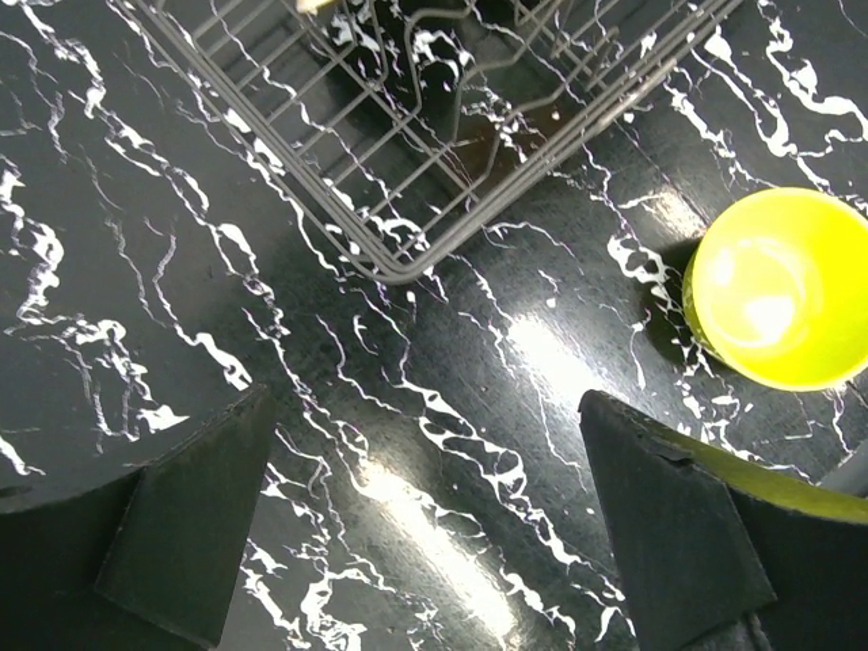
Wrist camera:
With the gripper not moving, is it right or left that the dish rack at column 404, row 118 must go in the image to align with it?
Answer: Right.
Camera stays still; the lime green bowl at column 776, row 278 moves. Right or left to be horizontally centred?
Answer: Left.
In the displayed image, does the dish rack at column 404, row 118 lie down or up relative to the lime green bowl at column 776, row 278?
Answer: Up.
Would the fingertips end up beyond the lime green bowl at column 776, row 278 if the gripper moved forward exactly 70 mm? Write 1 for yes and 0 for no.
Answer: 0
